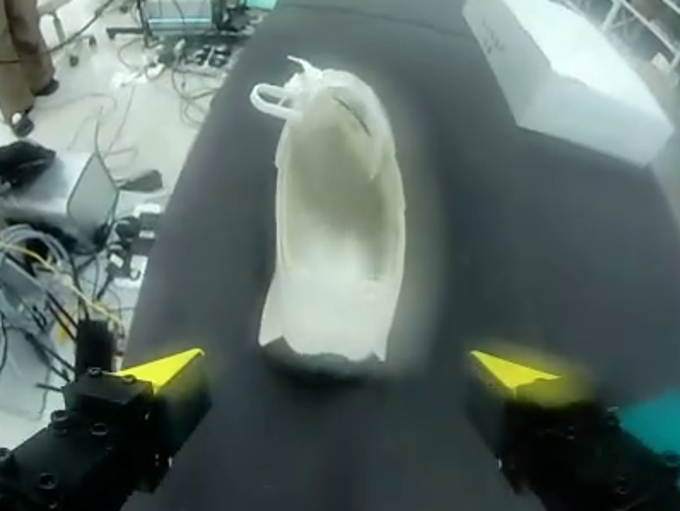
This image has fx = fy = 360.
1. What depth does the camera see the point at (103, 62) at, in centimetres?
151.5 cm.
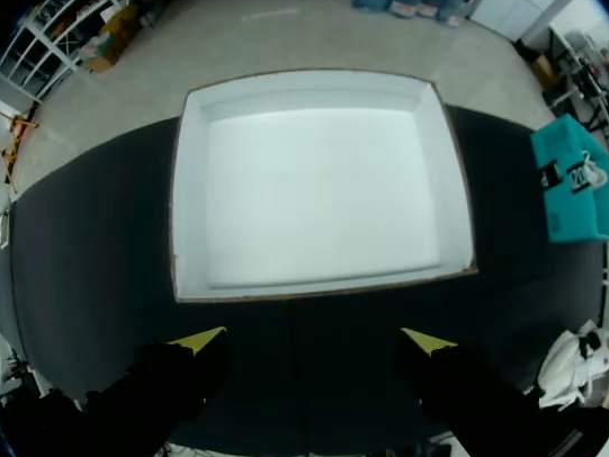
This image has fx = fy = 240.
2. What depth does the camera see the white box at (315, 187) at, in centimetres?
36.0 cm.
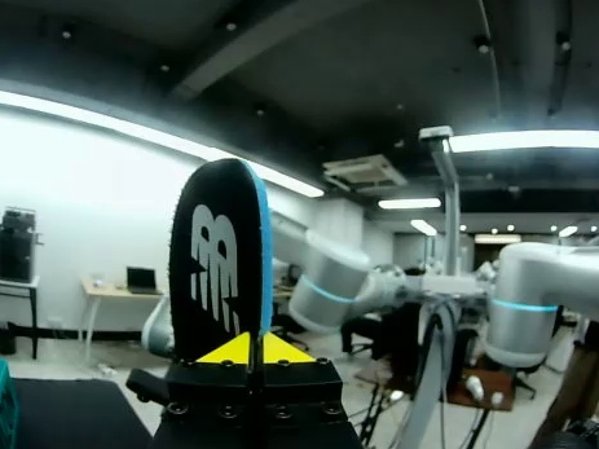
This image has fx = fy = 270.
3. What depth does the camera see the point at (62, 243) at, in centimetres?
207.8 cm.
